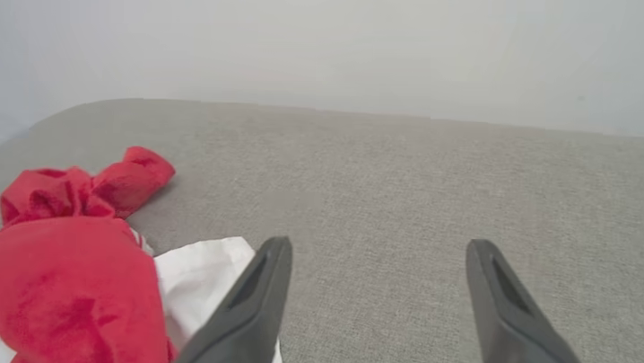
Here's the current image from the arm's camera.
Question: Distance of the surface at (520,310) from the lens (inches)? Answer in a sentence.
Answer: Along the camera's viewing axis, the surface at (520,310) is 3.3 in out.

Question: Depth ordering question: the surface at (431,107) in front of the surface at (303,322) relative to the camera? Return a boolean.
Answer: false

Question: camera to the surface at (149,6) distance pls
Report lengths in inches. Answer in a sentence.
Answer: The distance from the camera to the surface at (149,6) is 31.3 in.

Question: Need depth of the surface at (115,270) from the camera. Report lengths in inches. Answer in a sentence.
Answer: Along the camera's viewing axis, the surface at (115,270) is 10.0 in out.

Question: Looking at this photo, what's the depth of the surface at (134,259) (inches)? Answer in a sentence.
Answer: From the viewpoint of this photo, the surface at (134,259) is 10.3 in away.

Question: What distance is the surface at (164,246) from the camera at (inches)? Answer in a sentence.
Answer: In this image, the depth of the surface at (164,246) is roughly 14.2 in.

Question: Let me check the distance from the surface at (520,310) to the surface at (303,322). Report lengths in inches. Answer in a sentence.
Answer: The actual distance between the surface at (520,310) and the surface at (303,322) is close to 8.5 in.

